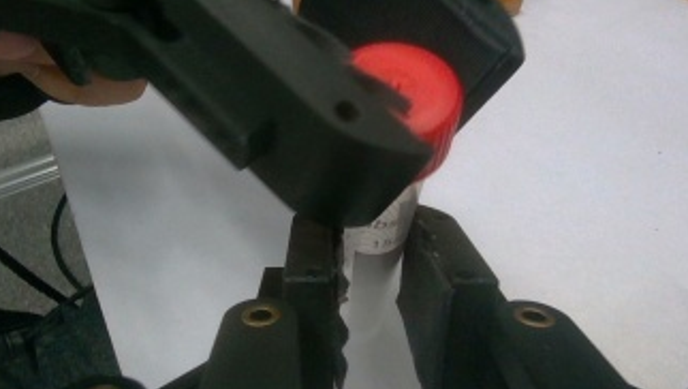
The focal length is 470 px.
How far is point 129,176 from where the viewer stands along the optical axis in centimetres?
27.5

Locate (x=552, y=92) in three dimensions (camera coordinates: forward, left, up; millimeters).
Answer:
(330, -143, 69)

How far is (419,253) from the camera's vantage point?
0.09 m

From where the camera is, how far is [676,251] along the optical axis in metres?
0.24

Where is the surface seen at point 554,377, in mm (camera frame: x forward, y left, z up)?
(57, -26, -23)

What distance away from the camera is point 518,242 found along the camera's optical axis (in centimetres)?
24.7

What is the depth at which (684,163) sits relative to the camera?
0.938 ft

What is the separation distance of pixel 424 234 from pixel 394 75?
0.123 feet

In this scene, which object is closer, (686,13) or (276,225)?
(276,225)

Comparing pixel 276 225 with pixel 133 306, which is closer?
pixel 133 306

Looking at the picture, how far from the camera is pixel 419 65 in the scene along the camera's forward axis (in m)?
0.07

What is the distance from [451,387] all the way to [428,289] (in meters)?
0.02

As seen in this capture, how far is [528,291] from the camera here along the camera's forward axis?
0.748 feet

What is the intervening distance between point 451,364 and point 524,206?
20.5 cm

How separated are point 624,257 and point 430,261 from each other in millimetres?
206

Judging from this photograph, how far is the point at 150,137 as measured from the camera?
0.30 metres

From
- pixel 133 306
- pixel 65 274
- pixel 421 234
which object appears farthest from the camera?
pixel 65 274
